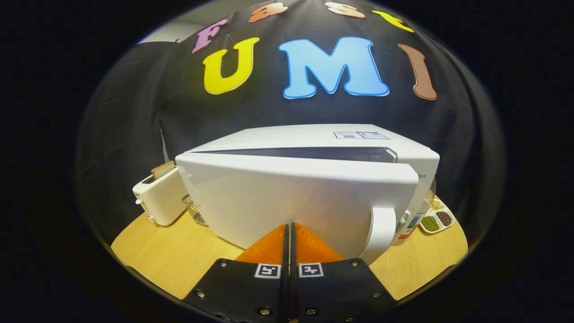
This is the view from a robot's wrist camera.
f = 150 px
Question: Need depth of the spot at x=188, y=123 from the camera. In cm, please.
Answer: 58.5 cm

Question: depth from camera for the microwave door at x=296, y=202
In cm, please.
Answer: 12.6 cm

Question: Say the depth of the spot at x=358, y=190. In cm, please.
Answer: 10.1 cm

Question: From this vantage point, how far off is the spot at x=268, y=270? In cm, please.
Answer: 6.2 cm

